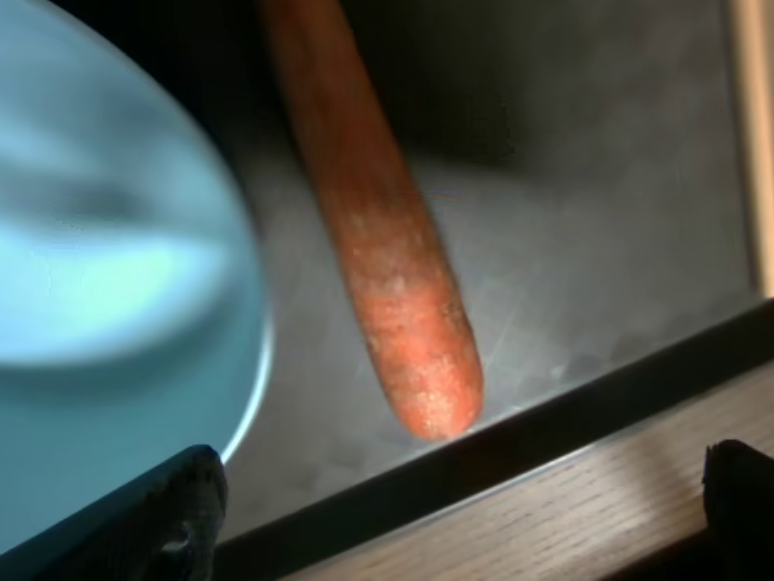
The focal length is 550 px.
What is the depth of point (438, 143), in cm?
14.5
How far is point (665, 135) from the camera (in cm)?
15.6
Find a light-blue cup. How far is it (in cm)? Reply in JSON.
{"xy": [44, 431], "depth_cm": 14.4}
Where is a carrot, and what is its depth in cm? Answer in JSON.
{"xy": [396, 268], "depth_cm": 12.7}
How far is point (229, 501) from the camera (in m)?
0.17
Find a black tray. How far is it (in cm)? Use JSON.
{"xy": [552, 76], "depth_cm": 14.5}
